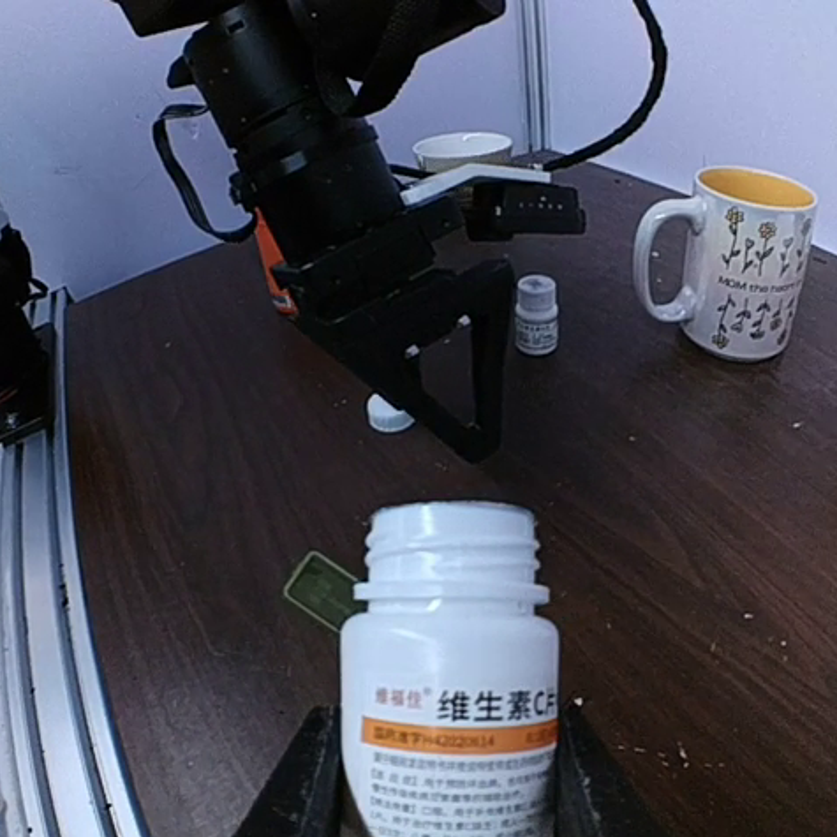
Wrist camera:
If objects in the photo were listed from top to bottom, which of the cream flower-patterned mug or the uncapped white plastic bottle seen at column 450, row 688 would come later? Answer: the uncapped white plastic bottle
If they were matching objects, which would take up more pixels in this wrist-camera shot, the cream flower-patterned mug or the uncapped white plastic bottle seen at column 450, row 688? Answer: the uncapped white plastic bottle
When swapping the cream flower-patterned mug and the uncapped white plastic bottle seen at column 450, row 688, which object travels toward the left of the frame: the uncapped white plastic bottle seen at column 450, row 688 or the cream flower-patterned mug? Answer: the cream flower-patterned mug
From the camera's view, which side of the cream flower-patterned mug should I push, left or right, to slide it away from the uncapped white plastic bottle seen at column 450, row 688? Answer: left
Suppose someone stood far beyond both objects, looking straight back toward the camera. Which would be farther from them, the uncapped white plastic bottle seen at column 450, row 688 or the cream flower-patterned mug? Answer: the uncapped white plastic bottle
